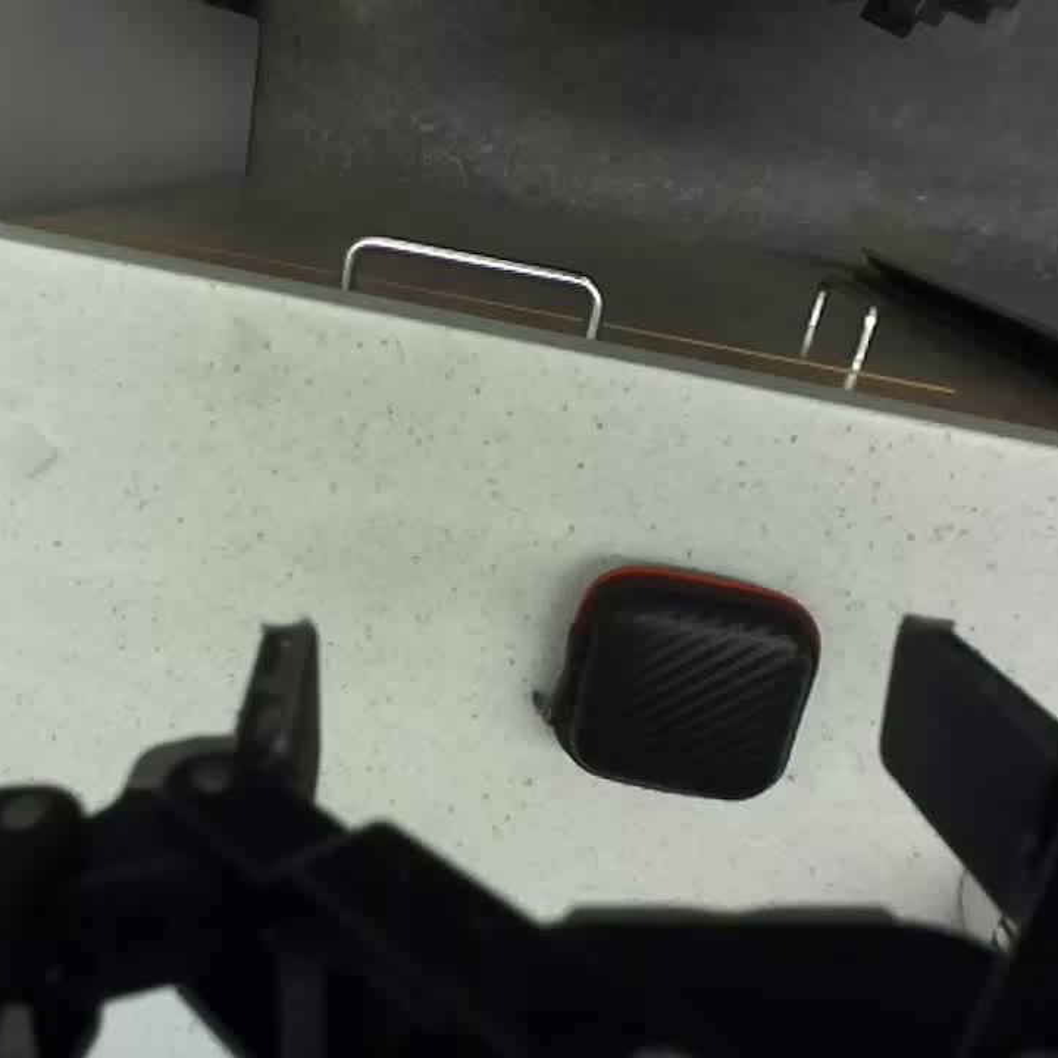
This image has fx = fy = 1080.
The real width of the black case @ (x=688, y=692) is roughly 8 centimeters.
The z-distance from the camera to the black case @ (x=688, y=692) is 34 centimeters.
